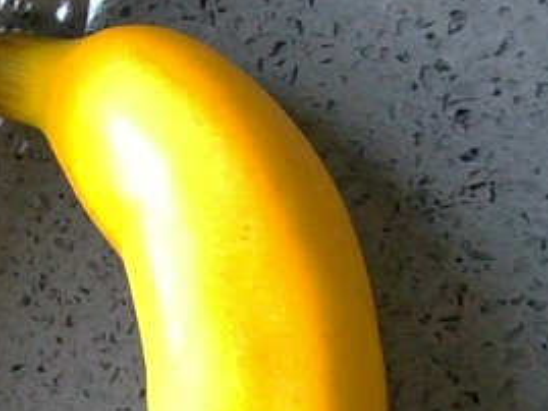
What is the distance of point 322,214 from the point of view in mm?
124

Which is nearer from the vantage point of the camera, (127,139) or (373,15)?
(127,139)

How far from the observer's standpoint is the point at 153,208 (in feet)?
0.406

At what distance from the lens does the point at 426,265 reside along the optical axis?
145mm

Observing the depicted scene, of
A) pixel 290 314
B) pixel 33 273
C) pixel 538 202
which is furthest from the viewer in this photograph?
pixel 33 273

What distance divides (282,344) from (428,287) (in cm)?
4.1

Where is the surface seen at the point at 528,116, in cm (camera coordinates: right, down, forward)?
(4.2, -1.5, 14.3)

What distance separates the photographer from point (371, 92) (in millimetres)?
150

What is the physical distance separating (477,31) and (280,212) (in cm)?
5.3

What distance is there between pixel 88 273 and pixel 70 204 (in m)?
0.015

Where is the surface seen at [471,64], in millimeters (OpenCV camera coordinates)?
(34, -24, 146)

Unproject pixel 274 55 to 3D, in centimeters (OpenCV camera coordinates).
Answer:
(0.0, -2.8, 15.6)

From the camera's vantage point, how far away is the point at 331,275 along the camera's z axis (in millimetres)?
120

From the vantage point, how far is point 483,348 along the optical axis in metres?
0.141

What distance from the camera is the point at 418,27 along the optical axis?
0.149 meters

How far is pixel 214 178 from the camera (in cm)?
12.2

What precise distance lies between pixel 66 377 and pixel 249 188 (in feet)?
0.224

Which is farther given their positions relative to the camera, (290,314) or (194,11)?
(194,11)

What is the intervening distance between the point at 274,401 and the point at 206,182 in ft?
0.111

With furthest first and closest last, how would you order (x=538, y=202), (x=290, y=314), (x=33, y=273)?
1. (x=33, y=273)
2. (x=538, y=202)
3. (x=290, y=314)

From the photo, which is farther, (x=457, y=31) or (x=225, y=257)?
(x=457, y=31)

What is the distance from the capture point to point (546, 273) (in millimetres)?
140
